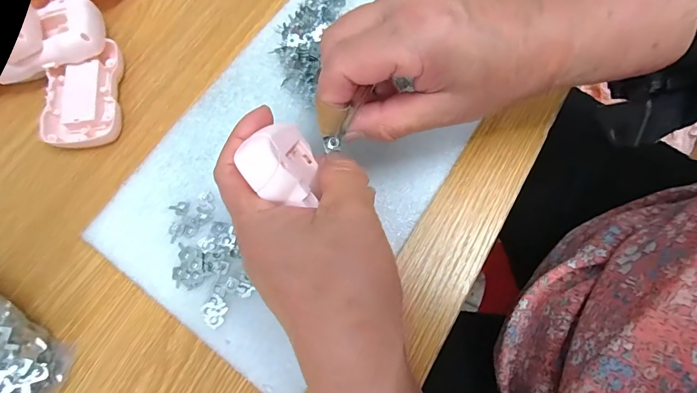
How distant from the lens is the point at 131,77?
316 mm

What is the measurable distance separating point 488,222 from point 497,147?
0.190 feet

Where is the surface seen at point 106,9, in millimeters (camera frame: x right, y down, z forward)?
(-211, -163, 337)

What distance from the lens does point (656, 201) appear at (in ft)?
1.167

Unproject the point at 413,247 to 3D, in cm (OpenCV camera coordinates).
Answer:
(4.5, 3.5, 26.7)

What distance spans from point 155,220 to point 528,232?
493 mm

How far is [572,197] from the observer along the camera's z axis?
545mm

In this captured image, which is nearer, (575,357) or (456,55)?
(456,55)

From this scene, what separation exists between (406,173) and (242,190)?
0.124m

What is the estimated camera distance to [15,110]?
0.312 meters

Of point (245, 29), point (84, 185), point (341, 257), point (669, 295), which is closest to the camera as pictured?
point (341, 257)

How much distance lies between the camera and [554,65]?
0.191 meters

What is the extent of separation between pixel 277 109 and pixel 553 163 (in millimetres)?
427

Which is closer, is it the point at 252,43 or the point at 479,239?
the point at 479,239

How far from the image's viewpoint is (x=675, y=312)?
0.211 m

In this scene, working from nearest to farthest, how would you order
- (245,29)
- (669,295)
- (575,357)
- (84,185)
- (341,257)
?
(341,257) → (669,295) → (575,357) → (84,185) → (245,29)

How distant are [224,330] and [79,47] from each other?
0.237 meters

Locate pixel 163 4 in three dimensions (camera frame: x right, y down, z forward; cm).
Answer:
(-16.3, -16.9, 34.2)

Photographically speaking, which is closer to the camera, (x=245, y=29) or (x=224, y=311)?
(x=224, y=311)

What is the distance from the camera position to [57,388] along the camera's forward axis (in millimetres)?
240

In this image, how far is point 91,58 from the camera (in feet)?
1.002

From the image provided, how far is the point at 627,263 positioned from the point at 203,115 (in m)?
0.329

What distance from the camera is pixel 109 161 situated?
0.293m
